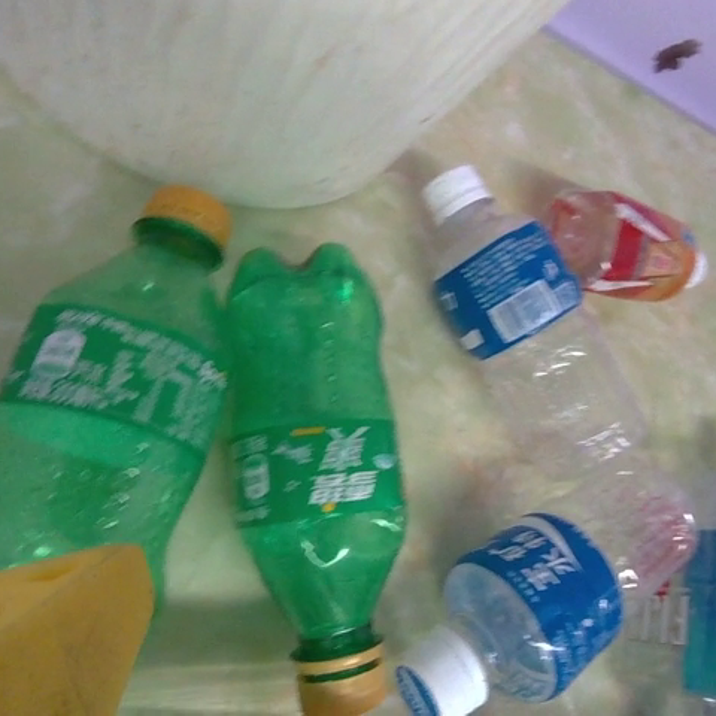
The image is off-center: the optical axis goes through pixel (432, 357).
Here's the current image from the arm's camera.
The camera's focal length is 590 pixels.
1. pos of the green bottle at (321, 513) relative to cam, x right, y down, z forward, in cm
(-3.5, 4.9, 18.5)
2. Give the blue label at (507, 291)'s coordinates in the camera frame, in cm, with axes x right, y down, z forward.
(3.5, -3.0, 26.9)
